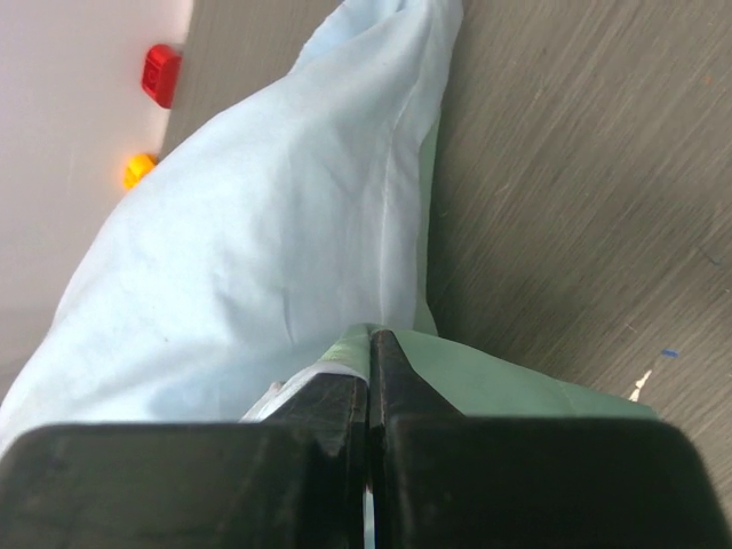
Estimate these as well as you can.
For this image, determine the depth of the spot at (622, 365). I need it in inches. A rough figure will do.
11 inches
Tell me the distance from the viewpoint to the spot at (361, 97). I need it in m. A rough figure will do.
0.25 meters
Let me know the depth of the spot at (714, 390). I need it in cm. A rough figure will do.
25 centimeters
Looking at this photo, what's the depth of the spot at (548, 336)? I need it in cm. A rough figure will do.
31 centimeters
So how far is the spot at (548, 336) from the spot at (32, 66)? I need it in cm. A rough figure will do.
55 centimeters
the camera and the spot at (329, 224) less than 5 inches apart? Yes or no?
no
